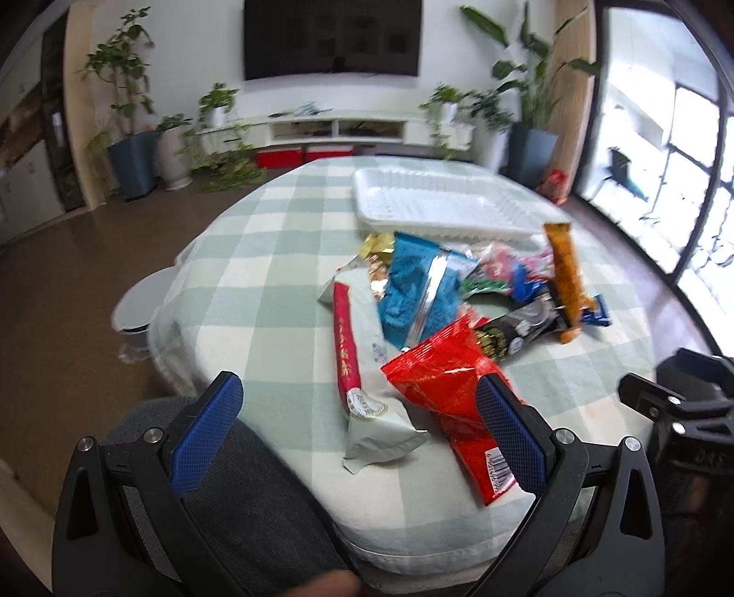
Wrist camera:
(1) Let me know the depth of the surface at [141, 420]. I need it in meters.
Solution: around 0.147 meters
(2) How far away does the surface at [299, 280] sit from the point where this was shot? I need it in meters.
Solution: around 0.331 meters
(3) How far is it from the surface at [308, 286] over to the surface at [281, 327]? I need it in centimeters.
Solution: around 6.6 centimeters
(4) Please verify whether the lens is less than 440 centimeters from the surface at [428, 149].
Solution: yes
